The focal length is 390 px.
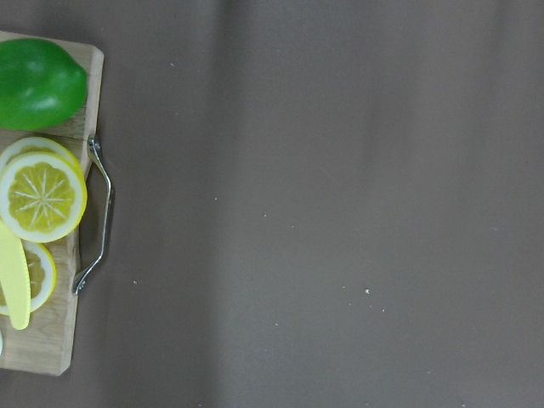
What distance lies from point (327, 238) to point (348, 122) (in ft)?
0.287

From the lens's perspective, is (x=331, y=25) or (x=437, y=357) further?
(x=437, y=357)

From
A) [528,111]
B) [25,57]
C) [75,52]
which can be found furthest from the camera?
[528,111]

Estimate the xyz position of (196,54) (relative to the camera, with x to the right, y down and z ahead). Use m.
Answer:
(-0.054, -0.106, 0.282)

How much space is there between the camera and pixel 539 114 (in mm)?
291

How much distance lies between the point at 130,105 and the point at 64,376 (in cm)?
21.3

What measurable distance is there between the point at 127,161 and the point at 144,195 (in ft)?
0.093

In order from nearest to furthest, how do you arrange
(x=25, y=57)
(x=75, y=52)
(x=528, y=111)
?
(x=25, y=57) < (x=75, y=52) < (x=528, y=111)

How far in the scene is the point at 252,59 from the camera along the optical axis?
0.284 meters

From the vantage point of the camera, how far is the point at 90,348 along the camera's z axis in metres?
0.300

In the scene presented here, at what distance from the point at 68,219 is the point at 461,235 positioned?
0.926 ft

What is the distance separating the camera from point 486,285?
0.302 metres

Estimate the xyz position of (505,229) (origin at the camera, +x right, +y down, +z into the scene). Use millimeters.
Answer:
(178, 20, 299)

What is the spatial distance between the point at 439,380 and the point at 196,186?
24.2cm

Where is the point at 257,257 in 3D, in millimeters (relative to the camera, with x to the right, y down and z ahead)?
(-11, 41, 297)

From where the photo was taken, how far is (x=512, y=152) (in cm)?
29.3

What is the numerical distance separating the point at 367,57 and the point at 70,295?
0.276 metres

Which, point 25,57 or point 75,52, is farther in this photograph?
point 75,52

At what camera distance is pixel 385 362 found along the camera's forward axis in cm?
30.6

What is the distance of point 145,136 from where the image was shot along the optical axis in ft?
0.941

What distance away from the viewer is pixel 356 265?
299mm

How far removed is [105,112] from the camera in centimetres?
28.5
